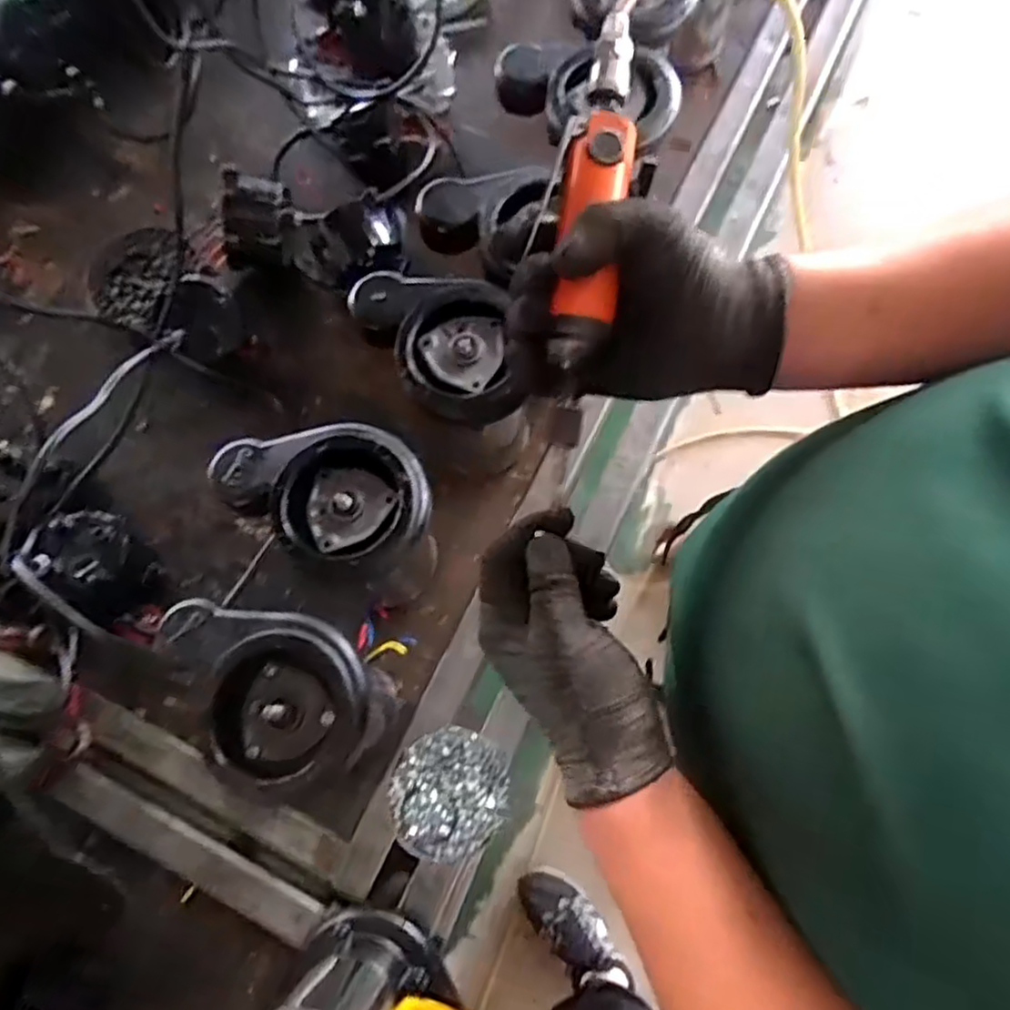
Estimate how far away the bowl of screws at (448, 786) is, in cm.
61.2
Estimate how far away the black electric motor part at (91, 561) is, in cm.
65.8
